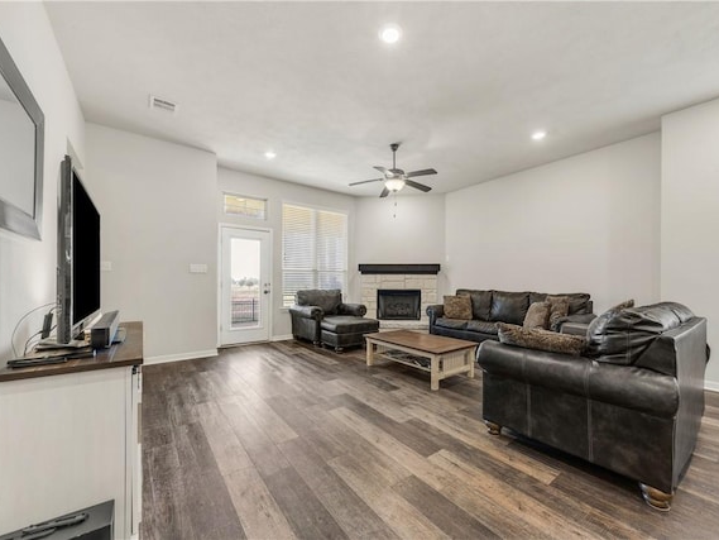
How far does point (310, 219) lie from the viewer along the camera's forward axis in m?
6.49

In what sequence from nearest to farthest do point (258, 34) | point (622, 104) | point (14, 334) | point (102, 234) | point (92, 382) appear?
point (92, 382) < point (14, 334) < point (258, 34) < point (622, 104) < point (102, 234)

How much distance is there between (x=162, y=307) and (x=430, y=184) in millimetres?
4946

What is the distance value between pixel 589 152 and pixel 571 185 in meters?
0.49

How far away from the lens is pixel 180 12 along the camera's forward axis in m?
2.23

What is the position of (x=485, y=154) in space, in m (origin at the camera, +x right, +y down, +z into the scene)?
(1.91, -1.73, 4.73)

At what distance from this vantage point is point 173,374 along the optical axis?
386 cm

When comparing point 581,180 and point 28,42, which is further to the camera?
point 581,180

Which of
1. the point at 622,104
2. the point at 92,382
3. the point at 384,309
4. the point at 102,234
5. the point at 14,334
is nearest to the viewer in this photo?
the point at 92,382

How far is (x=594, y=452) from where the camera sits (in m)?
1.80

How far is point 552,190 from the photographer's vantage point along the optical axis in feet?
16.5

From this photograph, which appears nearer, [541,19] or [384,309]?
[541,19]

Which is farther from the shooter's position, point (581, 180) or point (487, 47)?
point (581, 180)

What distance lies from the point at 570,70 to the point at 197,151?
15.1ft

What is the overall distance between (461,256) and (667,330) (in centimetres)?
478

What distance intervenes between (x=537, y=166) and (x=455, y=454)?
4864 mm

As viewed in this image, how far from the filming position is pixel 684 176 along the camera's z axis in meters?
3.42

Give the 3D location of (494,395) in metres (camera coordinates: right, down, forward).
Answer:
(0.99, 0.91, 2.29)

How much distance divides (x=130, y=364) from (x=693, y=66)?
4.62 metres

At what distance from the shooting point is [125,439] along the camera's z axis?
135 centimetres

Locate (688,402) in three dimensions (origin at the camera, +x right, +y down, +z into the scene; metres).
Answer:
(1.92, 0.77, 1.80)

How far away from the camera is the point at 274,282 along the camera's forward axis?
5.96m

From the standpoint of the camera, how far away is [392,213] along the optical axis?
7005 millimetres
